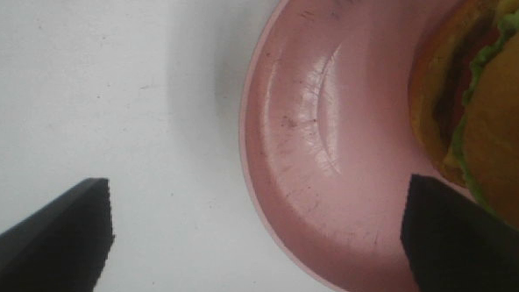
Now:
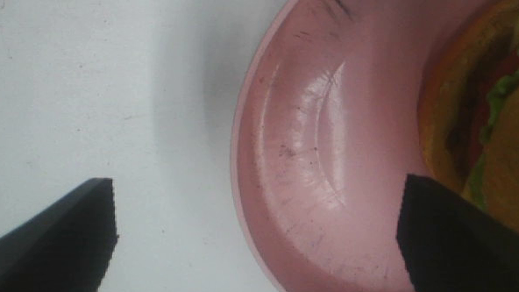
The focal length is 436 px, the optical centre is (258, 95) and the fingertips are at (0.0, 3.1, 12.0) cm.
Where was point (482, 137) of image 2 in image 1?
[464, 99]
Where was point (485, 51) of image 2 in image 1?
[470, 30]
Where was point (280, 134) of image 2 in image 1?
[283, 105]
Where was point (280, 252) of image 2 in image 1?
[282, 215]
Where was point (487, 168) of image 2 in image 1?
[468, 127]
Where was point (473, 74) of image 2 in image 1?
[459, 50]
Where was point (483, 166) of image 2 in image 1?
[464, 125]
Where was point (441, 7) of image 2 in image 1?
out of view
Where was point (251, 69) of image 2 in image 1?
[259, 44]
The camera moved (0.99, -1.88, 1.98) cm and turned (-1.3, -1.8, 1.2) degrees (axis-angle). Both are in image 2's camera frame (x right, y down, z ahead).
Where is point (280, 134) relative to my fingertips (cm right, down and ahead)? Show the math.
Match in image 1: (283, 105)
Lens distortion: small
Corrected for the turn = (283, 105) rotated by (1.3, 1.8, -1.2) degrees = (297, 94)
Shift in y = 94 - 134 = -40 px
Pixels from centre = 94 - 95 = -1 px
Depth = (focal length * move down - pixels from centre * move ahead) / shift = (436 * (-1.88) - (-1) * 1.98) / (-40) = (-819.68 - (-1.98)) / (-40) = -817.7 / (-40) = 20.4 cm
Right of the camera = (x - centre x) * depth / focal length = (280 - 258) * 20.4 / 436 = 1.0 cm
Down from the camera = (y - centre y) * depth / focal length = (134 - 95) * 20.4 / 436 = 1.8 cm
Offset = (right, down, depth) - fingertips = (1.0, 1.8, 20.4) - (0.0, 3.1, 12.0) = (1.0, -1.3, 8.4) cm
Between the fingers? no
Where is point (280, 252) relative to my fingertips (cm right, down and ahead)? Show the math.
Match in image 1: (282, 215)
Lens distortion: small
Corrected for the turn = (282, 215) rotated by (1.3, 1.8, -1.2) degrees = (298, 204)
Shift in y = 204 - 252 = -48 px
Pixels from centre = 204 - 95 = 109 px
Depth = (focal length * move down - pixels from centre * move ahead) / shift = (436 * (-1.88) - 109 * 1.98) / (-48) = (-819.68 - 215.82) / (-48) = -1035.5 / (-48) = 21.6 cm
Right of the camera = (x - centre x) * depth / focal length = (280 - 258) * 21.6 / 436 = 1.1 cm
Down from the camera = (y - centre y) * depth / focal length = (252 - 95) * 21.6 / 436 = 7.8 cm
Offset = (right, down, depth) - fingertips = (1.1, 7.8, 21.6) - (0.0, 3.1, 12.0) = (1.1, 4.7, 9.6) cm
Between the fingers? no
